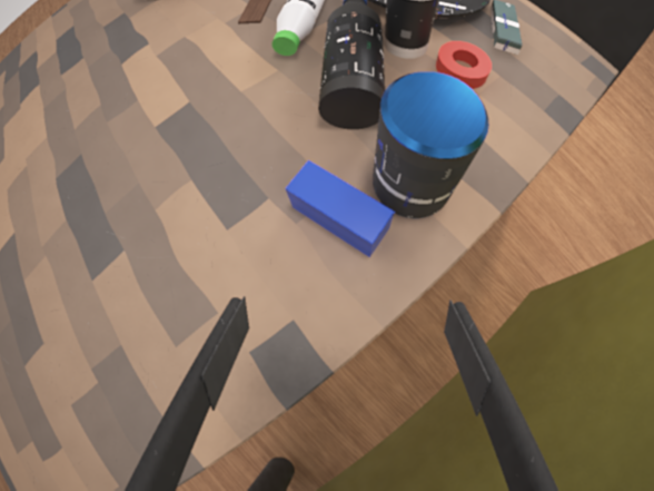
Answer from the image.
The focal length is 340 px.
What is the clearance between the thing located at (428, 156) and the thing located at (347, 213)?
Around 0.5 in
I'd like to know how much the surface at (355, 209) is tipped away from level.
Around 0°
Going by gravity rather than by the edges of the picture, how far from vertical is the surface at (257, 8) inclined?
Around 90°
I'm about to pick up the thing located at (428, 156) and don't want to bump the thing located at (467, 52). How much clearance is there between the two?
Around 4.1 in
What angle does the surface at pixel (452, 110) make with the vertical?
Around 90°
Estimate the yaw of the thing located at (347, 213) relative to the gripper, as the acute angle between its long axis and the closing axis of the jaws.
Around 33°
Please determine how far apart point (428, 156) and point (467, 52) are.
Around 9.5 in
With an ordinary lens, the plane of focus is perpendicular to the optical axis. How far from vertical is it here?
Around 73°
